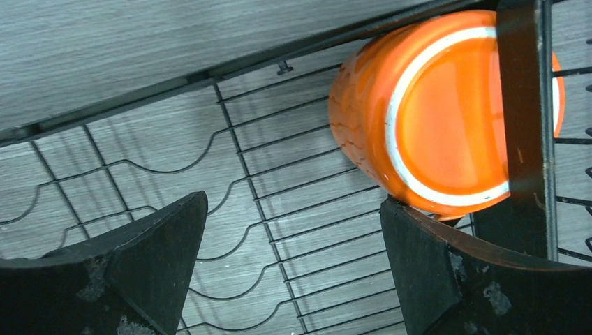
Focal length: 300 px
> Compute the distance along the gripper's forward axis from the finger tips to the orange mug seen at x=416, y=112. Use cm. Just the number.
1.0
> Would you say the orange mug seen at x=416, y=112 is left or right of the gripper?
right
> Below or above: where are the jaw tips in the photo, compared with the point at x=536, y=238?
above
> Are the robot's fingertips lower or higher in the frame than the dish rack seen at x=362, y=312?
higher
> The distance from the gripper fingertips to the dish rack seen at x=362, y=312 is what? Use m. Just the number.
0.162
